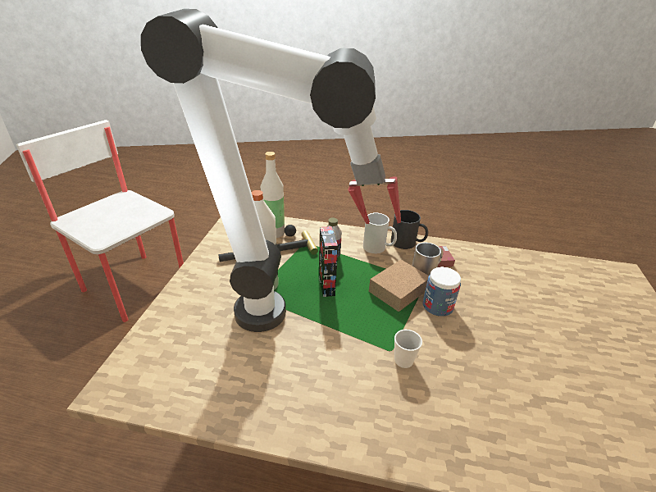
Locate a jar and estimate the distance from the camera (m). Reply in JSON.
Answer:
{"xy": [442, 291], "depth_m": 1.098}

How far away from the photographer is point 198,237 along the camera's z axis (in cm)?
272.2

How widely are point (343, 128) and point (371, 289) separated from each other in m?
0.60

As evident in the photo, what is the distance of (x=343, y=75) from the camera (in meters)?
0.65

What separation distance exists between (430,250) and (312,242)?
0.39 m

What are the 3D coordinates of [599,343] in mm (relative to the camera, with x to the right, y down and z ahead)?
(726, 262, 1091)

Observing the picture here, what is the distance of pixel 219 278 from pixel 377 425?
64.9 cm

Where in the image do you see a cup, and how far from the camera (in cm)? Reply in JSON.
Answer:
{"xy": [408, 343], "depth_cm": 102.1}

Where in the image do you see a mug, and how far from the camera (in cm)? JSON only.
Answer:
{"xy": [377, 234], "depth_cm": 134.3}

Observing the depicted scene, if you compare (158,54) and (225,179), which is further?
(225,179)

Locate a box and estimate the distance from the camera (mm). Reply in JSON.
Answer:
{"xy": [327, 261], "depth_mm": 1128}

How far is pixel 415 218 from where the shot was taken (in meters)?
1.42

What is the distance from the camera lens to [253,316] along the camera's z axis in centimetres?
108.1

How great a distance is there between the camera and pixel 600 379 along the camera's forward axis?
998 millimetres

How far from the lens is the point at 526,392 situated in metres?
0.96

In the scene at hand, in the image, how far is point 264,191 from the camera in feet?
4.41

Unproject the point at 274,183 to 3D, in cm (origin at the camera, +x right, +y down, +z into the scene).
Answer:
(-17.5, -20.5, 133.4)

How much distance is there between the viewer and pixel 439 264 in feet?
4.36

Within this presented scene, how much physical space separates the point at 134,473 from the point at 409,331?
47.23 inches

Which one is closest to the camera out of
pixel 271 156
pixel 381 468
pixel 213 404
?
pixel 381 468

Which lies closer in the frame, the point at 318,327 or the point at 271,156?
the point at 318,327
